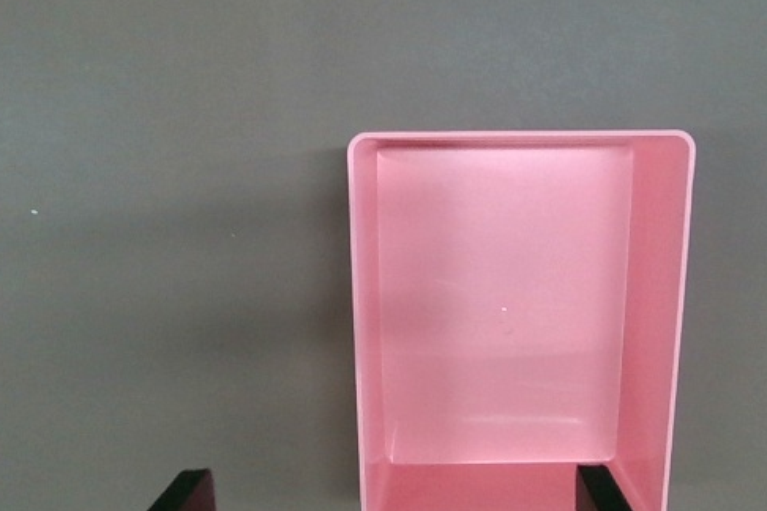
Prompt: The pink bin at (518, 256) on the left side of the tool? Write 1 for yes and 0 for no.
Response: 0

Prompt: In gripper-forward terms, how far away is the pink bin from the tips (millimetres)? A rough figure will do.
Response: 374

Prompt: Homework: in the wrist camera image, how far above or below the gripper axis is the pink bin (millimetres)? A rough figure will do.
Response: up 15

